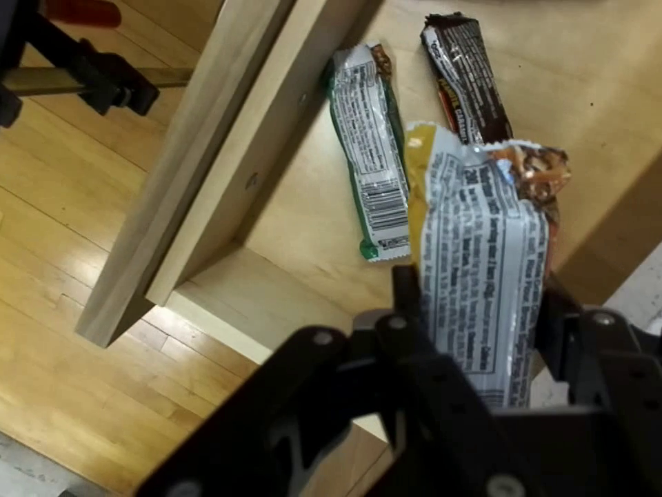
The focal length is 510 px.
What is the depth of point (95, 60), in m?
0.313
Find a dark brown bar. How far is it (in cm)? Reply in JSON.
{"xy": [468, 76], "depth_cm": 28.7}
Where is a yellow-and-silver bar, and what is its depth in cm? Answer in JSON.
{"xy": [485, 234], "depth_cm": 14.3}
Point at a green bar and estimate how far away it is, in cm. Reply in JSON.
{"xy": [371, 151], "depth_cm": 31.3}
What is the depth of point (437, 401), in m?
0.092
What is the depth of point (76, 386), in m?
1.322
